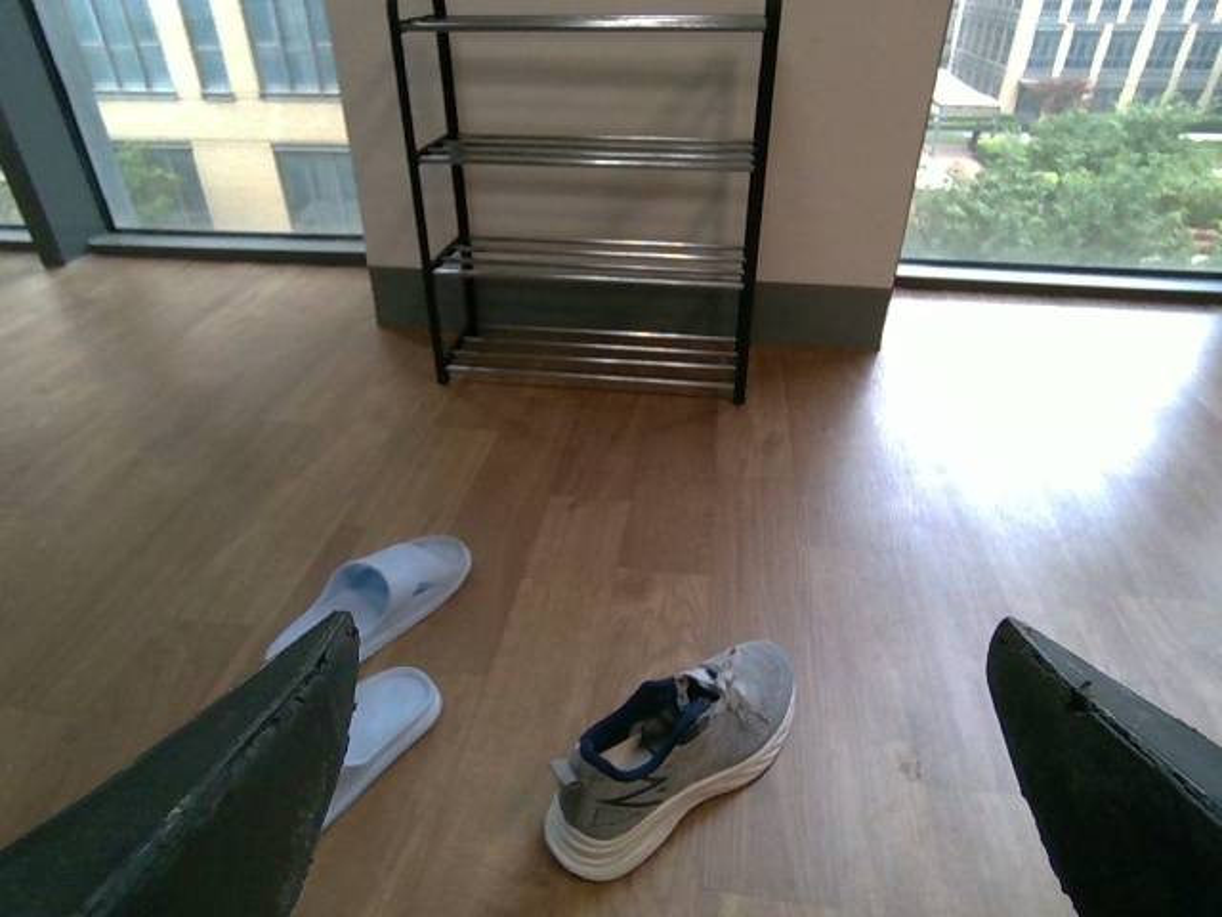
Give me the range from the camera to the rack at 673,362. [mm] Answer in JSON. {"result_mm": 1375}
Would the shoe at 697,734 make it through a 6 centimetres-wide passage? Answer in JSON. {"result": false}
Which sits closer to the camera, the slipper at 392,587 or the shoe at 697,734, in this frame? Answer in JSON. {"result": "shoe"}
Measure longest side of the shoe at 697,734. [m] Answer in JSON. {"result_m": 0.262}
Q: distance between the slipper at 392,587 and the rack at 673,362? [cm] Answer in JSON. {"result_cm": 75.3}
